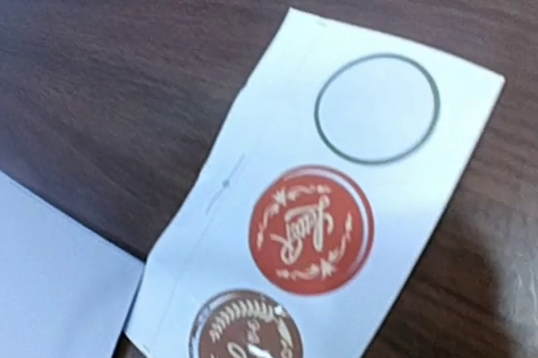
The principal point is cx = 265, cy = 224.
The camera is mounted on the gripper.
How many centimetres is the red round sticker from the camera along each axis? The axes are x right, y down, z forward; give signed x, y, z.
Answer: (1.2, -0.2, 11.3)
